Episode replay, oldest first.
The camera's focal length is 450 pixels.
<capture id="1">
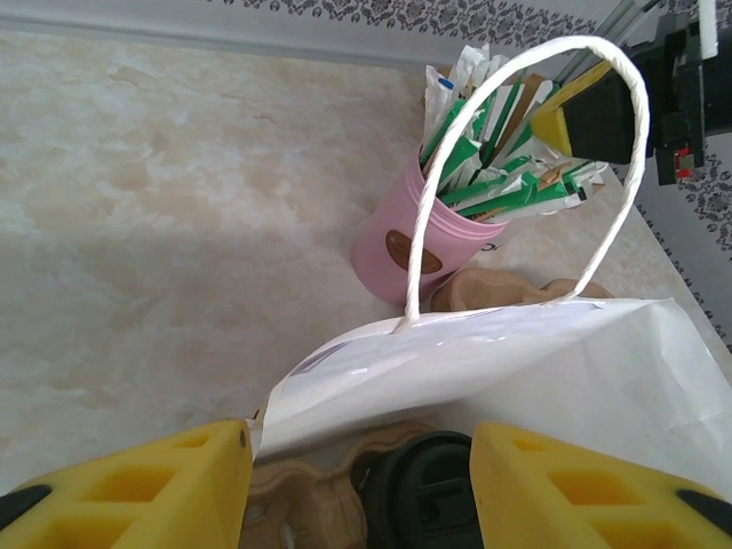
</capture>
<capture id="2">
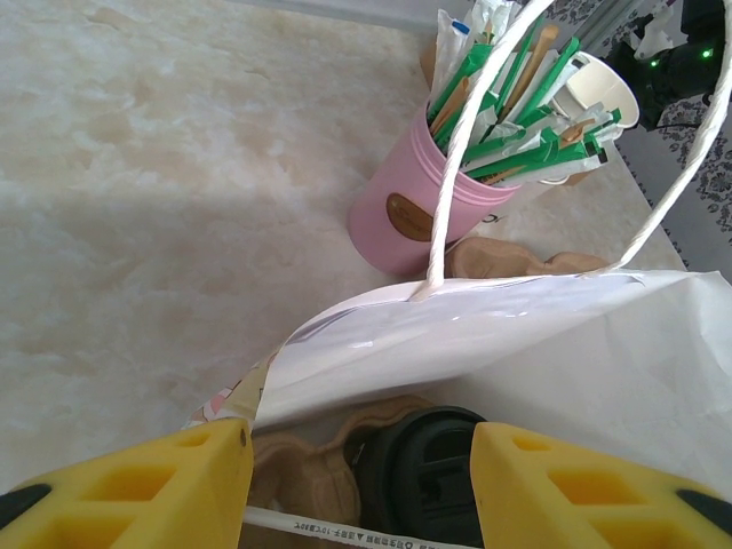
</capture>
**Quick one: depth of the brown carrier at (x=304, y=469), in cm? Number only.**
31.0

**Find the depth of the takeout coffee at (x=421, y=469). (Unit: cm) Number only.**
24.9

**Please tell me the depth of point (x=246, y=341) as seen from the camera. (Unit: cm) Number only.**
37.3

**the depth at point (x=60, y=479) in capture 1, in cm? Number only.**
6.6

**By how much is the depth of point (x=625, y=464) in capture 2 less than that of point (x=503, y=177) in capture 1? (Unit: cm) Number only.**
22.8

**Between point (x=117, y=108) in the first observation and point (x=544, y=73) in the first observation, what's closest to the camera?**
point (x=117, y=108) in the first observation

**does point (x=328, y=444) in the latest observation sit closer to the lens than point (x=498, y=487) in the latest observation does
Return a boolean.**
false

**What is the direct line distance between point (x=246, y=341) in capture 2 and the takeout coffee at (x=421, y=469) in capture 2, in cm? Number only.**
18.6

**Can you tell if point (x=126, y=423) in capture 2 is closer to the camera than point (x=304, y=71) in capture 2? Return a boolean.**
true

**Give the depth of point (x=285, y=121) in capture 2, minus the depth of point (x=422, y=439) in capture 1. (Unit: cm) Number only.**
20.0

